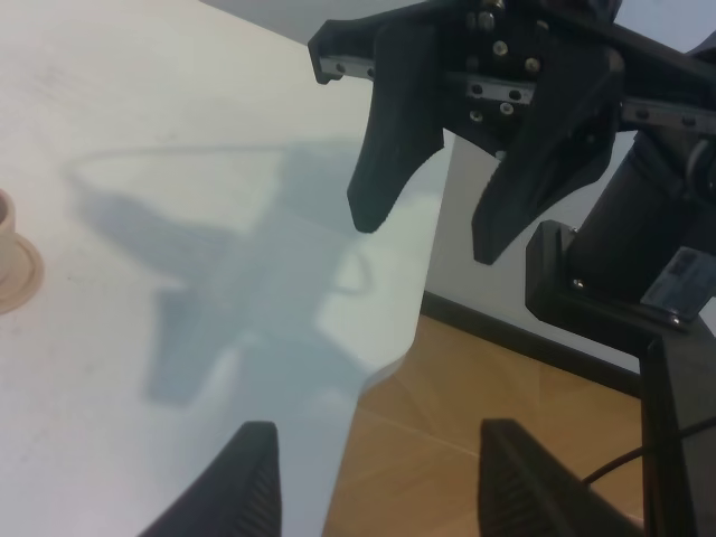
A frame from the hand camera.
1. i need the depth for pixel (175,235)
0.451 m.
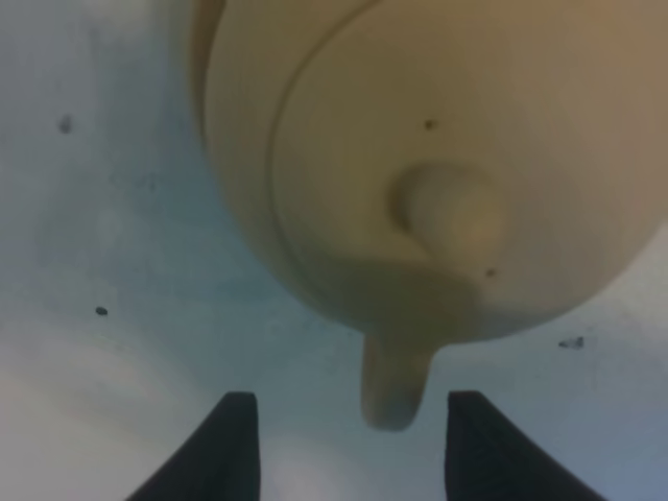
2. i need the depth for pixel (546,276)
0.119 m.
